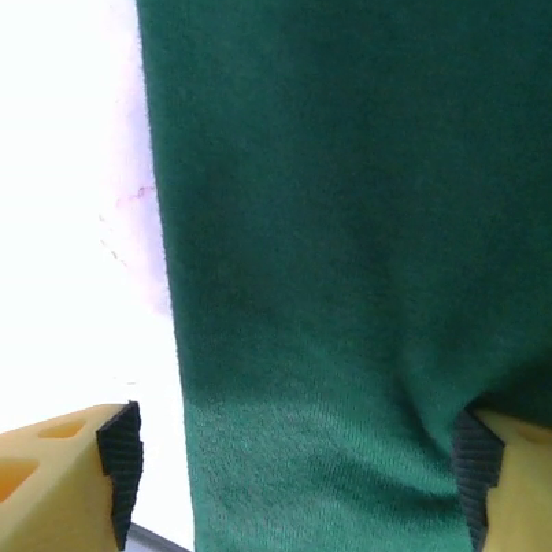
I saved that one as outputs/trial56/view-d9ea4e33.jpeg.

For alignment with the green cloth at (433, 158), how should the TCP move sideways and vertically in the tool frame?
right: 0.018 m, up: 0.049 m
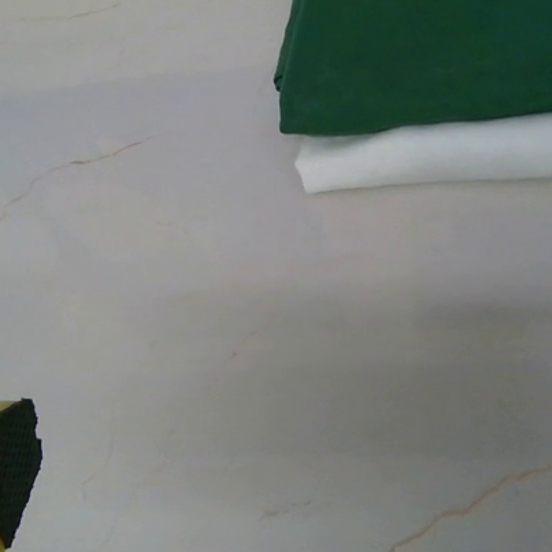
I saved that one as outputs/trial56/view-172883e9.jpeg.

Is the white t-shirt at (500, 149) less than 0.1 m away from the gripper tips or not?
no
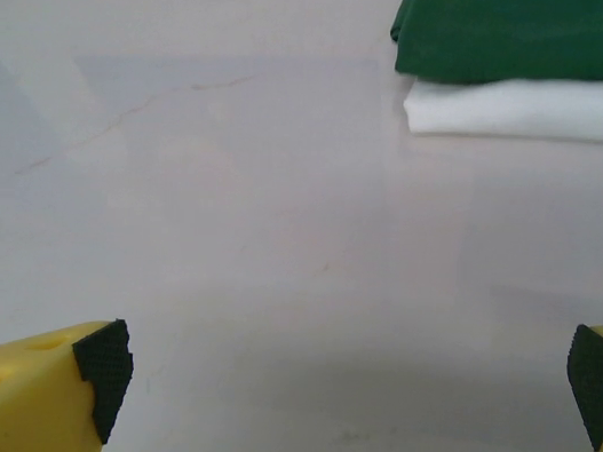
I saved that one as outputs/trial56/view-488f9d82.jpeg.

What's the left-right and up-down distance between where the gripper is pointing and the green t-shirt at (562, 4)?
right: 0.117 m, up: 0.052 m
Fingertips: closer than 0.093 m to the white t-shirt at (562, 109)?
no
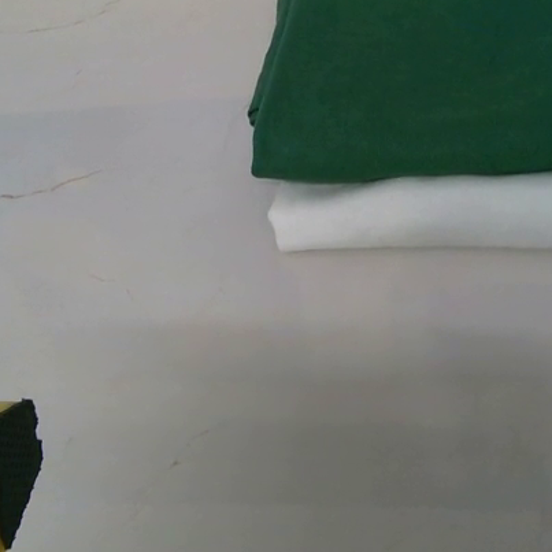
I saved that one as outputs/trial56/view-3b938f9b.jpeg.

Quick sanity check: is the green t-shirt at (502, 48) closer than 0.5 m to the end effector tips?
yes
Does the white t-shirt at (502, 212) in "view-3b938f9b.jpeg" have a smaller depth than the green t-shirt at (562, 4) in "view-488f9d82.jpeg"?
yes
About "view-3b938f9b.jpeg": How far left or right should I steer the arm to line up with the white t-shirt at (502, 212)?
right: 0.076 m
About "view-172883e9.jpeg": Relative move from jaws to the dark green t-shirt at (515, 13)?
right: 0.106 m, up: 0.054 m, forward: 0.218 m
